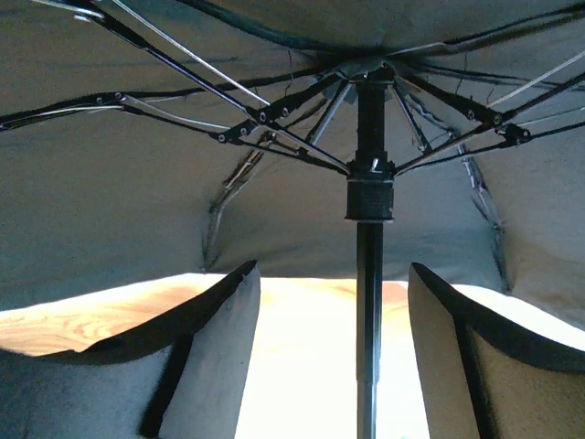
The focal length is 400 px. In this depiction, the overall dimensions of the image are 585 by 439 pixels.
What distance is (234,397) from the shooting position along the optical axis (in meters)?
0.11

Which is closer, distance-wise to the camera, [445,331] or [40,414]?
[40,414]

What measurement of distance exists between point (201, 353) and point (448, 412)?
59 millimetres

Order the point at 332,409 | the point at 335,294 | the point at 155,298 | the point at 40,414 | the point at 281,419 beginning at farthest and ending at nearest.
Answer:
1. the point at 335,294
2. the point at 332,409
3. the point at 281,419
4. the point at 155,298
5. the point at 40,414

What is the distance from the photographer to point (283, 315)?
702 millimetres

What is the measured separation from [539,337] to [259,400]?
1.882ft

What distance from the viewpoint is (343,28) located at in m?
0.15

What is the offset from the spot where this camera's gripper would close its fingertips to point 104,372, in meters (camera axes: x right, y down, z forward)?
(-0.039, 0.000, -0.097)

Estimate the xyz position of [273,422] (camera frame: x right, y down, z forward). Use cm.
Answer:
(-2.7, 30.3, 59.0)

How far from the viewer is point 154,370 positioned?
2.49 inches

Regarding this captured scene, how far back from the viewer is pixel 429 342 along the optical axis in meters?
0.11

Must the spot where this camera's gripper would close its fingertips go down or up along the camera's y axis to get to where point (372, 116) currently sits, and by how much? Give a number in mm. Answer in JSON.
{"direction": "up", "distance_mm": 61}

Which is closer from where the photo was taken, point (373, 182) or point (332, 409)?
point (373, 182)

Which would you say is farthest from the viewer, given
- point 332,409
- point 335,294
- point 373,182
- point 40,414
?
point 335,294

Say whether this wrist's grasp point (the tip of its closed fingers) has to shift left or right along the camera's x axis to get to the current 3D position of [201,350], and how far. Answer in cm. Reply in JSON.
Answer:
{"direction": "left", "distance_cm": 3.4}

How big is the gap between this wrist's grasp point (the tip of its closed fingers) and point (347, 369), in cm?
68.2

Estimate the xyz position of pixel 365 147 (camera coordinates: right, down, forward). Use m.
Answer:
(0.030, -0.029, 0.158)

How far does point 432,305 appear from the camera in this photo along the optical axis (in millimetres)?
104

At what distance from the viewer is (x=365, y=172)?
0.16 meters

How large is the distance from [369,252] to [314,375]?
59.6 cm

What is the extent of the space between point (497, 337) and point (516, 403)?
0.89 inches

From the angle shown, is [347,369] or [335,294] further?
[335,294]

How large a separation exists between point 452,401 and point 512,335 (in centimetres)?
2.1

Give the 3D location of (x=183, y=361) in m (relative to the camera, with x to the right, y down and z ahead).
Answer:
(-0.020, 0.026, 0.074)

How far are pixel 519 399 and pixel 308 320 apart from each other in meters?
0.70

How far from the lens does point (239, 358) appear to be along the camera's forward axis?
0.380ft

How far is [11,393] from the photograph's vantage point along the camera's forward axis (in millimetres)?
41
